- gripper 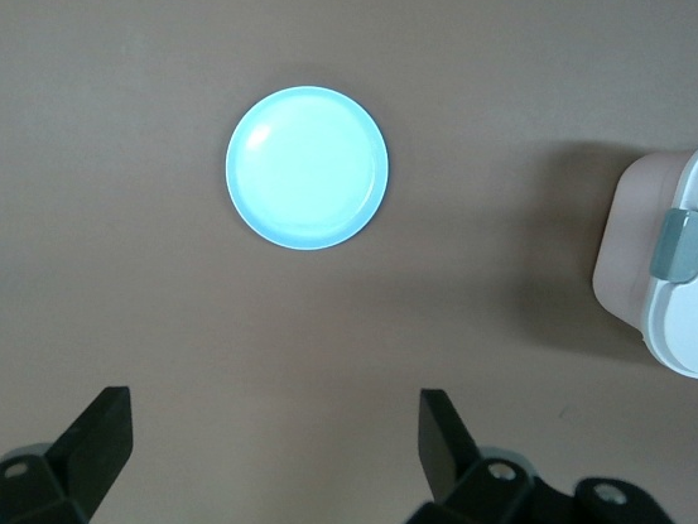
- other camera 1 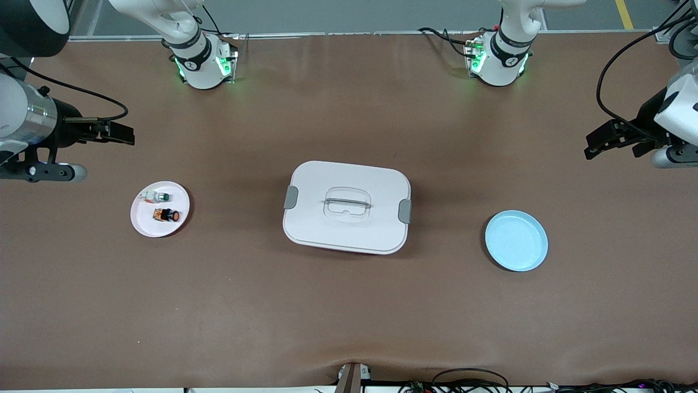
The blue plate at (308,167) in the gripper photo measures 187 millimeters across.
